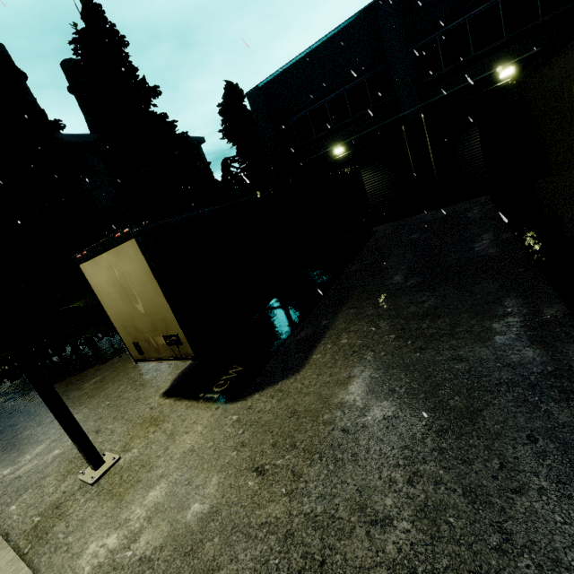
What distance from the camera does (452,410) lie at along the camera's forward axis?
3.58 meters

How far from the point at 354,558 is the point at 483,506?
124 centimetres

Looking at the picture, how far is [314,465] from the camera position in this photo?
356cm

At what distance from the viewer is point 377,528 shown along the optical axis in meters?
2.69

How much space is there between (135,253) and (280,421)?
3587 mm

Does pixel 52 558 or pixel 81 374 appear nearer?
pixel 52 558

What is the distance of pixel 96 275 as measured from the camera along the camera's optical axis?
5.59 m

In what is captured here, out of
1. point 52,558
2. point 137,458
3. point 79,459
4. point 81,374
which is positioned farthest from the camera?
point 81,374

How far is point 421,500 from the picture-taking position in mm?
2779

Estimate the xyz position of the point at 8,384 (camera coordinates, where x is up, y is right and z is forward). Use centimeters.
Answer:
(-474, -1357, 1398)

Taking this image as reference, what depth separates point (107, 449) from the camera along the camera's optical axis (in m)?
5.57

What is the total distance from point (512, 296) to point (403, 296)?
2183 millimetres

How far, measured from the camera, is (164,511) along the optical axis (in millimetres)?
3742

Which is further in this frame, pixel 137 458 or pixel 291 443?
pixel 137 458

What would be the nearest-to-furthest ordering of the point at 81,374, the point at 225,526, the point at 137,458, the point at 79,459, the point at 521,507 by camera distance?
the point at 521,507, the point at 225,526, the point at 137,458, the point at 79,459, the point at 81,374

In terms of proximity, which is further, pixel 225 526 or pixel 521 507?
pixel 225 526

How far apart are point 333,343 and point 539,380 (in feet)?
11.1

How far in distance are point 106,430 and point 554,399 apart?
7.85 meters

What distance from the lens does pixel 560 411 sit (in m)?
3.09

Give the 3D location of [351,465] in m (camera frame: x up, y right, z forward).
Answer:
(-2.10, 0.76, 3.39)

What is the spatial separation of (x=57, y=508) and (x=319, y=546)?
14.6ft

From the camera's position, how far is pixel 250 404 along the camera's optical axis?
5223mm

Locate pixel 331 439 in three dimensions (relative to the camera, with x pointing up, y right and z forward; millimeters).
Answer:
(-2044, 593, 3836)
